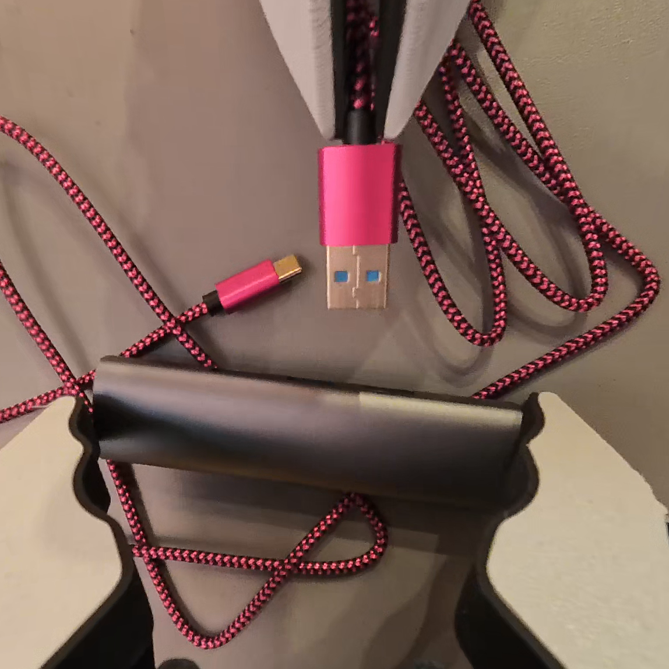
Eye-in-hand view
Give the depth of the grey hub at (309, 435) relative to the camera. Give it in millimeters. 117 millimeters
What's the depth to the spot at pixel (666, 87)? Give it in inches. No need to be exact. 6 inches
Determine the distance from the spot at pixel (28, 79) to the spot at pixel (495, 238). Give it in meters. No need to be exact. 0.14 meters
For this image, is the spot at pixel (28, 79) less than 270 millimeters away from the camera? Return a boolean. true
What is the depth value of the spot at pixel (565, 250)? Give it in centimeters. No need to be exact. 14 centimeters
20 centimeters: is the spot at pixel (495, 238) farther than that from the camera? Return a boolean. false
